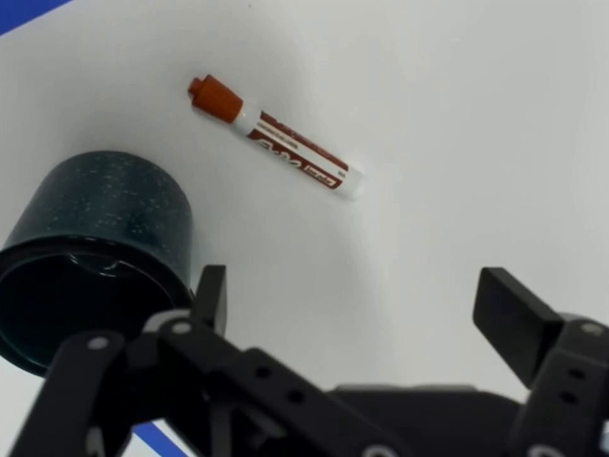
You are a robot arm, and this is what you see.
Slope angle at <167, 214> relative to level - 86 degrees
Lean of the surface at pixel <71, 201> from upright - 2 degrees
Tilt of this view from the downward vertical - 37 degrees
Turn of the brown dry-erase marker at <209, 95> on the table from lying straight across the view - 39 degrees
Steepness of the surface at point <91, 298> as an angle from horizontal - 89 degrees
